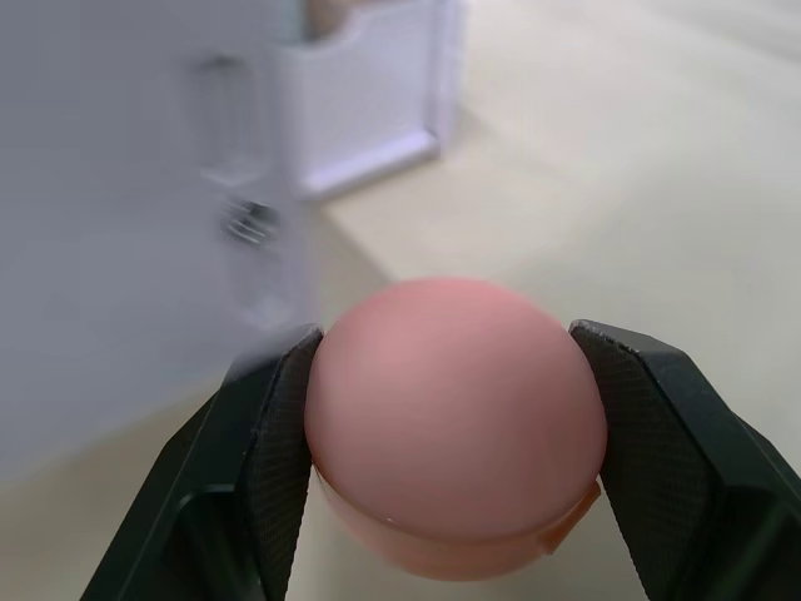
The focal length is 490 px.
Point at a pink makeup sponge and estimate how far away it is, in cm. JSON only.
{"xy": [458, 420], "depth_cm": 7.4}
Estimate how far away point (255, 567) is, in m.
0.06
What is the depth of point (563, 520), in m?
0.07
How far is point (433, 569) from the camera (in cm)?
7.3
